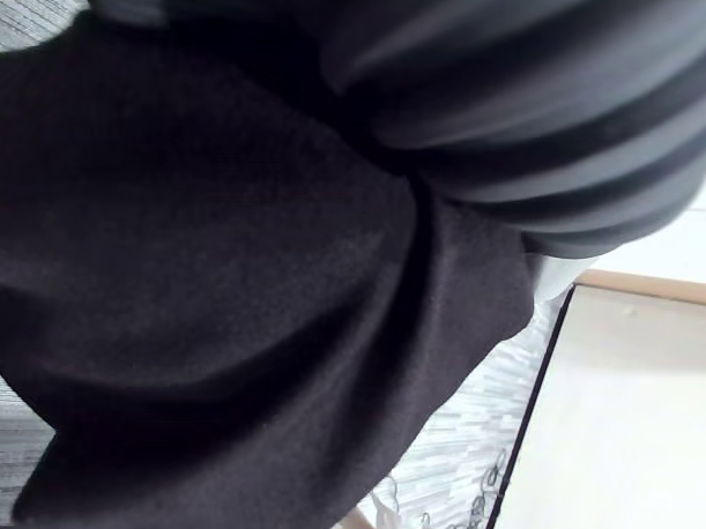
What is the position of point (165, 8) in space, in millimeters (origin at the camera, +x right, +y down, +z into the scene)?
(-27, -37, 53)

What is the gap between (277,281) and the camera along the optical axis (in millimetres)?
62

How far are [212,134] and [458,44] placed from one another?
0.039 metres

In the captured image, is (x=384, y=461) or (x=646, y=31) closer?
(x=646, y=31)

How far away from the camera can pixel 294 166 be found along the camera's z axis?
2.41 inches

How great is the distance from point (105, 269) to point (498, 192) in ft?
0.220

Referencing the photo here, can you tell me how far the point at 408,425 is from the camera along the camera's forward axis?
7.9cm

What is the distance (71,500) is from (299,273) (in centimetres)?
6.0

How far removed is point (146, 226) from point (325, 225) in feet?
0.094

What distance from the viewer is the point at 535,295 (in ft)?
0.334

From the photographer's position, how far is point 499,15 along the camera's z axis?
0.042 metres

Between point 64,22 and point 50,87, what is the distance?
2.232ft

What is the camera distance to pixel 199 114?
0.058 metres

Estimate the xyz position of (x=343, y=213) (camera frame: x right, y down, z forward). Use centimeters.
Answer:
(-0.2, -0.9, 6.3)

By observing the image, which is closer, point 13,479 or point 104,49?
point 104,49

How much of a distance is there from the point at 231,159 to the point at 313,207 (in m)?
0.015

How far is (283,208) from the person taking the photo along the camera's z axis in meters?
0.061

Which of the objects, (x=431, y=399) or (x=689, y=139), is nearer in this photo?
(x=689, y=139)

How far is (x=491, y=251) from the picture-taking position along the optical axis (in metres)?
0.077

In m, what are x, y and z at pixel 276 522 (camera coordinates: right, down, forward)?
(-0.016, 0.053, 0.070)

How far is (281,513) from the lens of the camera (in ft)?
0.229

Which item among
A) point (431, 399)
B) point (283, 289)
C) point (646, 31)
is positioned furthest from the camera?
point (431, 399)

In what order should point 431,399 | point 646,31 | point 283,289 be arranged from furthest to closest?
1. point 431,399
2. point 283,289
3. point 646,31
